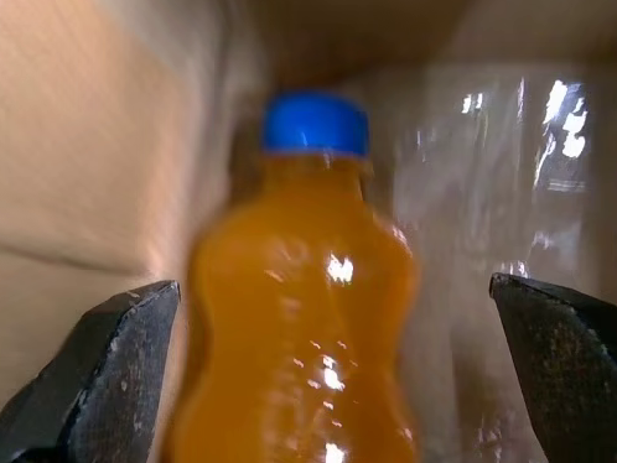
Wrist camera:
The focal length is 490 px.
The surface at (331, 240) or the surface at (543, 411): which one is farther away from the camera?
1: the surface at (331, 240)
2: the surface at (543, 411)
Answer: 1
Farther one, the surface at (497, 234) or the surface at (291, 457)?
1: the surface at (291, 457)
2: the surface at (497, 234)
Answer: 2
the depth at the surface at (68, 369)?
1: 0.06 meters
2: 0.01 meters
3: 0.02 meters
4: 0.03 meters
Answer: 1
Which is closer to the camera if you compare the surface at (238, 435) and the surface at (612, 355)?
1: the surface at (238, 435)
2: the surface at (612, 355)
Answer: 2
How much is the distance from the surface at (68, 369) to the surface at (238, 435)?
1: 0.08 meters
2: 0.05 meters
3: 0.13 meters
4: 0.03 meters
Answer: 2
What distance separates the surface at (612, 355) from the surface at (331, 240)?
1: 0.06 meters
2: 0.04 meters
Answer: 1
